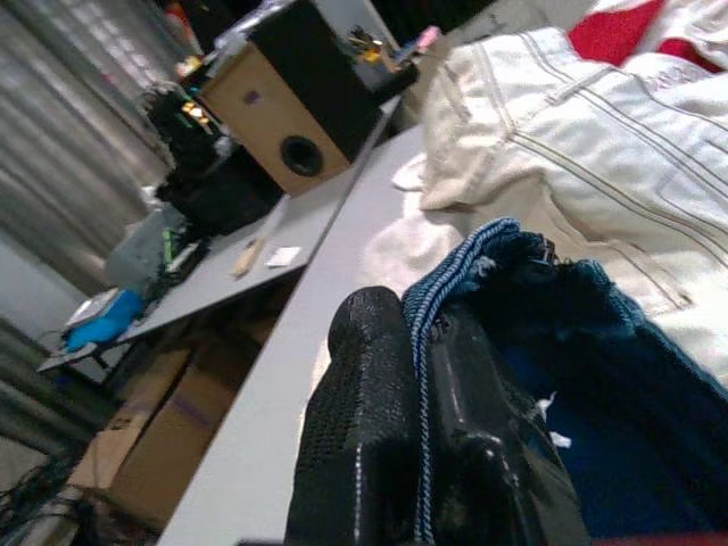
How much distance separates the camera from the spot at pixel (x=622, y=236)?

Approx. 33.3 cm.

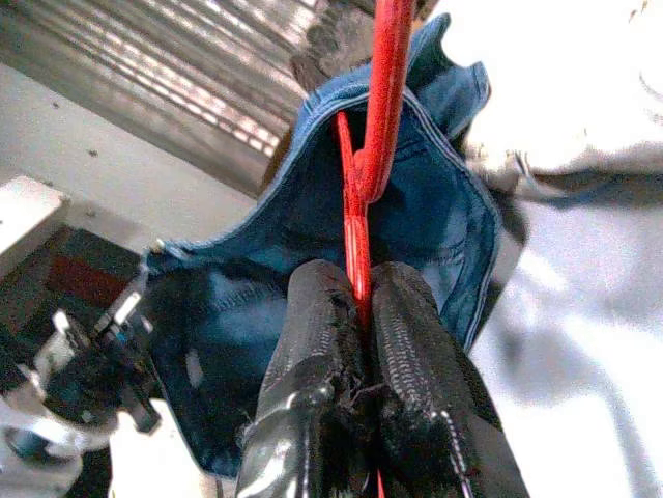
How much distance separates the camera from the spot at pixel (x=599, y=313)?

Approx. 16.4 cm.

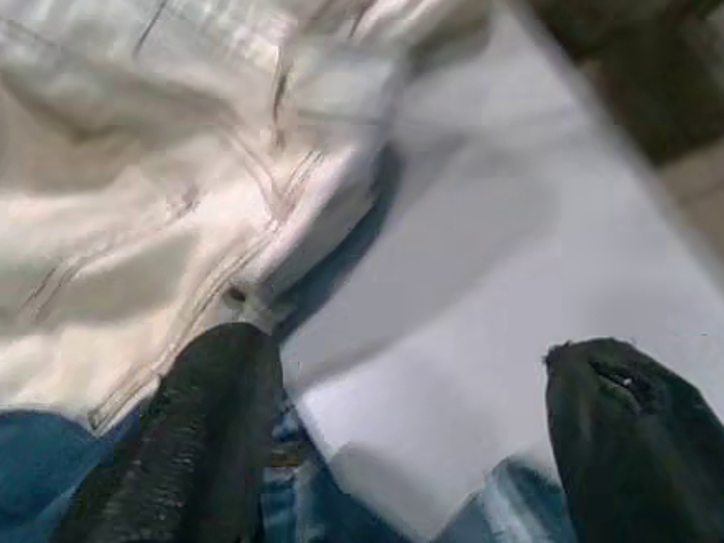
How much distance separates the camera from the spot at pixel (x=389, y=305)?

Approx. 26.4 cm.

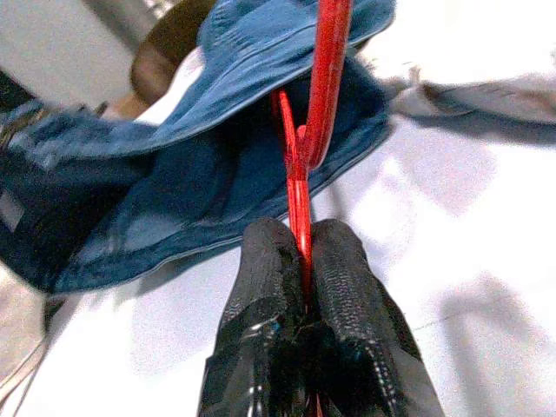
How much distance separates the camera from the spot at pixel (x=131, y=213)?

Approx. 26.3 cm.

